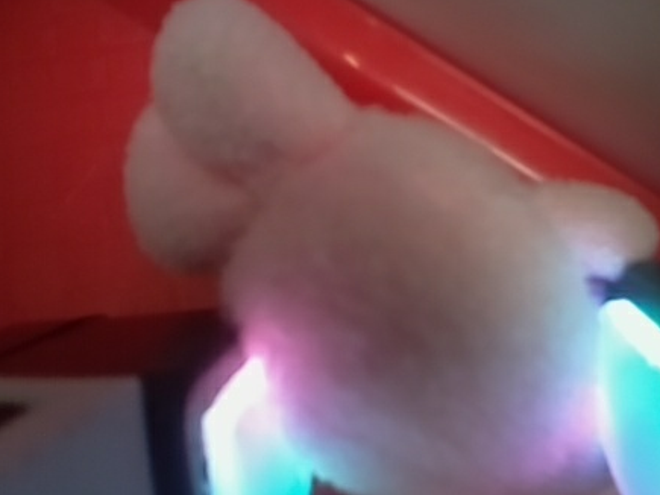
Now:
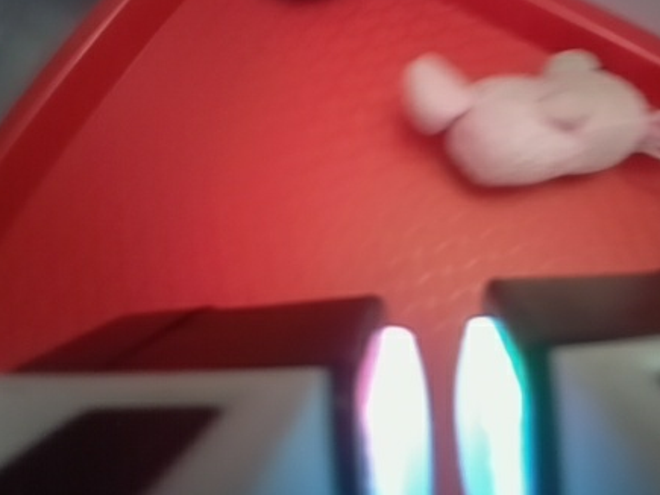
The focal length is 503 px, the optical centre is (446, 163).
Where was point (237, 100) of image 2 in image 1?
out of view
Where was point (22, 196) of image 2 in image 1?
out of view
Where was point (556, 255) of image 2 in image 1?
out of view
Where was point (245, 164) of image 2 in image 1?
out of view
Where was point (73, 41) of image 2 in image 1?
out of view
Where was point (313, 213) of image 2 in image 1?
out of view
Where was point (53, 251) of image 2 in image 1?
out of view
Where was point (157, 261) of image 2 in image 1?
out of view
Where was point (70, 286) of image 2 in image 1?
out of view
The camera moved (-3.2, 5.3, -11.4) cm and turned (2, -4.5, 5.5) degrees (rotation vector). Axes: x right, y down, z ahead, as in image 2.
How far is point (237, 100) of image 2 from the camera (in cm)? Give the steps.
Match in image 1: out of view, so can't triangulate
Depth ~ 18.5 cm
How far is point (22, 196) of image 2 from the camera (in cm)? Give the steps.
Match in image 1: out of view, so can't triangulate
Depth ~ 16.6 cm
